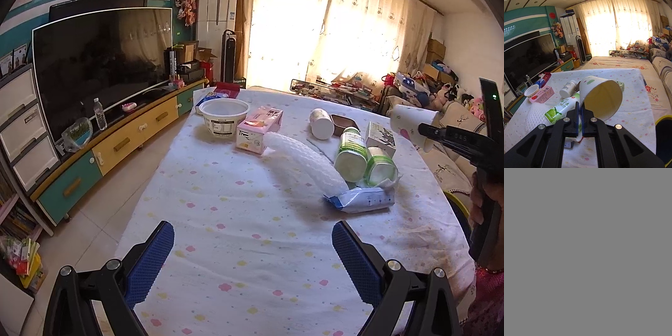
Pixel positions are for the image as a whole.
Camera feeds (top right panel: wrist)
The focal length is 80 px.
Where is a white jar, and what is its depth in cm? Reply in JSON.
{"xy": [568, 88], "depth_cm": 31.4}
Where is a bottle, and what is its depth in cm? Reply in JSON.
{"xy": [560, 107], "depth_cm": 22.4}
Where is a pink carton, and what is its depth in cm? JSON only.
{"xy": [542, 96], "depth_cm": 32.6}
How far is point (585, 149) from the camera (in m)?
0.152
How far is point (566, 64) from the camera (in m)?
2.040
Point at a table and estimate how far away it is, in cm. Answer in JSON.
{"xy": [638, 107], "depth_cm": 20.3}
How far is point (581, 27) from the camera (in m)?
2.295
